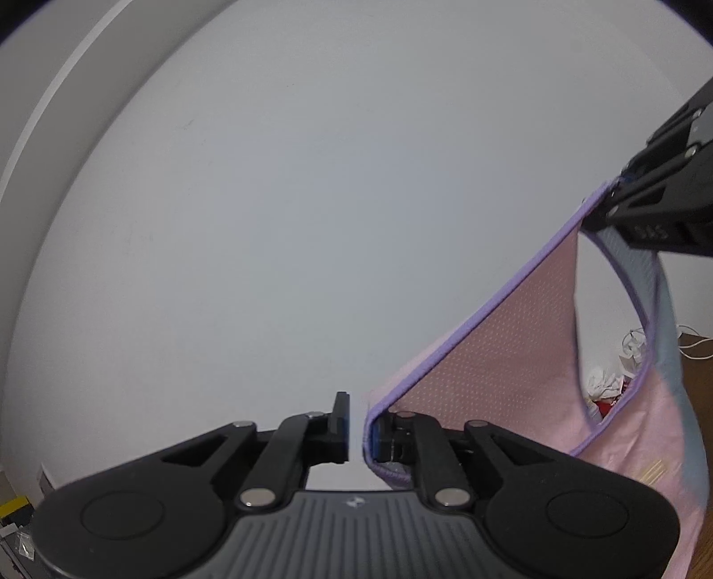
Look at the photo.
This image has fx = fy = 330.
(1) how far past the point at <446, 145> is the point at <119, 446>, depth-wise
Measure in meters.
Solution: 0.319 m
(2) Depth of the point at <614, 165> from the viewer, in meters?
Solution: 0.712 m
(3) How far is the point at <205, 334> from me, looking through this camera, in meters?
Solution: 1.004 m
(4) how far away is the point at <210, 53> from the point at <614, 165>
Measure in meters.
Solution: 1.544 m
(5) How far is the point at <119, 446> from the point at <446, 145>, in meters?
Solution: 1.741 m
